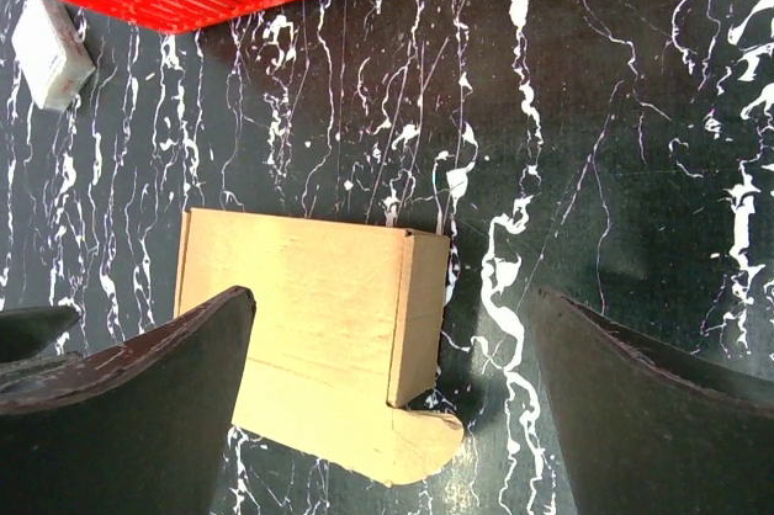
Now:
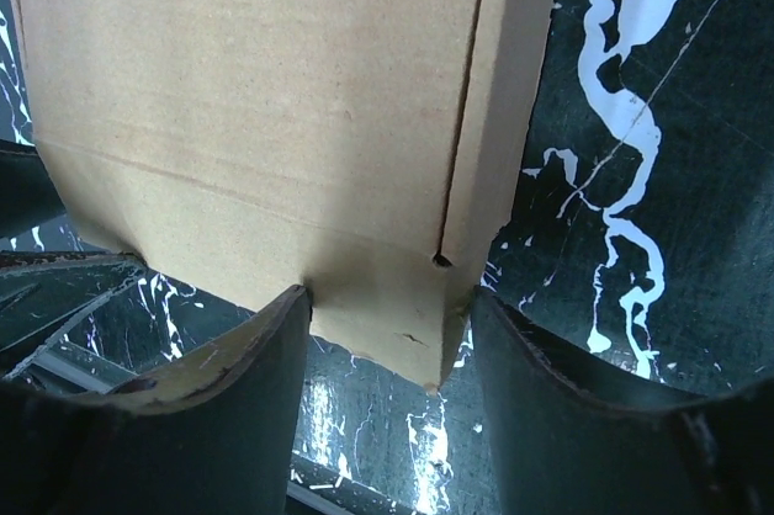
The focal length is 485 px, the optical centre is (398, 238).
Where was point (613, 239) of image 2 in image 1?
[510, 384]
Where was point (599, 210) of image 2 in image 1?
[501, 368]
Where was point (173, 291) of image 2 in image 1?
[244, 438]
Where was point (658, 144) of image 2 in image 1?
[523, 333]
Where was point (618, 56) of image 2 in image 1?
[498, 291]
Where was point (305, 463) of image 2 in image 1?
out of view
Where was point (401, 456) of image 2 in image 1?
out of view
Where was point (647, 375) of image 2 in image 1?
[541, 464]
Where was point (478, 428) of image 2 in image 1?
out of view
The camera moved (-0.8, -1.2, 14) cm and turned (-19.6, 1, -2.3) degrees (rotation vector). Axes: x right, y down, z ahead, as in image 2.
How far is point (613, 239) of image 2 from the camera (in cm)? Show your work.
In image 1: (510, 384)
Lens distortion: small
Without the rotation = (510, 384) rotated by (19.6, -1, 2.3) degrees = (494, 218)
Shift in x = 494 − 613 = -119 px
Pixels from centre = 494 − 398 = 96 px
Depth = (focal length × move right − pixels from centre × move ahead) / shift = (485 × (-0.8) − 96 × 14) / (-119) = (-388 − 1344) / (-119) = -1732 / (-119) = 14.6 cm
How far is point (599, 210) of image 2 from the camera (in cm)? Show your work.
In image 1: (501, 368)
Lens distortion: small
Without the rotation = (501, 368) rotated by (19.6, -1, 2.3) degrees = (487, 203)
Shift in x = 487 − 599 = -112 px
Pixels from centre = 487 − 398 = 89 px
Depth = (focal length × move right − pixels from centre × move ahead) / shift = (485 × (-0.8) − 89 × 14) / (-112) = (-388 − 1246) / (-112) = -1634 / (-112) = 14.6 cm
